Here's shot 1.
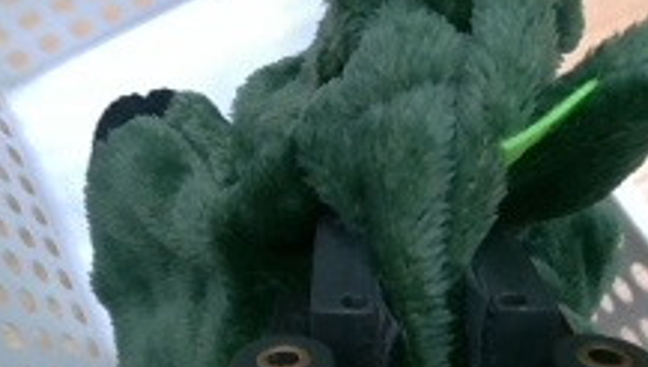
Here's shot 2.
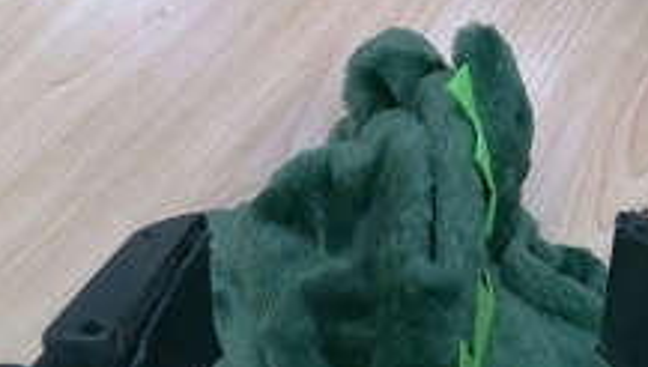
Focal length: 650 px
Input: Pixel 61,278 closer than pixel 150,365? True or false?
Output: False
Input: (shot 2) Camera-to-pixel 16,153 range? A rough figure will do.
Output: It's roughly 0.27 m from the lens.
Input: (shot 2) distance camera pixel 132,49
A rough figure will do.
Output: Roughly 0.30 m from the viewpoint.
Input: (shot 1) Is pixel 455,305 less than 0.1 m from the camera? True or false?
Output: True
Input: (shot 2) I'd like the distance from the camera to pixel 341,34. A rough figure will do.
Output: Close to 0.29 m.
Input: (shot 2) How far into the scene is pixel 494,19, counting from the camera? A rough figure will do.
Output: About 0.29 m.
